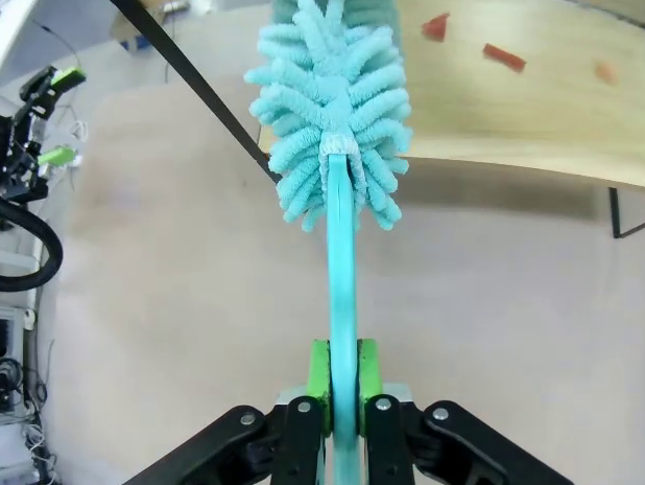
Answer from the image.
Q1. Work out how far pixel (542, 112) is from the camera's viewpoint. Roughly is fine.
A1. 10 in

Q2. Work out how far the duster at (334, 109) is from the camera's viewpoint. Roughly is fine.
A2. 5 in

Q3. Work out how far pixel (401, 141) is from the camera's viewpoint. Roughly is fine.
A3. 5 in

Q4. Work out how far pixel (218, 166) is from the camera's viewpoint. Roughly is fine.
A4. 19 in

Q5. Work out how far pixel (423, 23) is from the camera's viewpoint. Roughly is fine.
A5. 11 in

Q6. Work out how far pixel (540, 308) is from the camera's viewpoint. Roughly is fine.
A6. 15 in

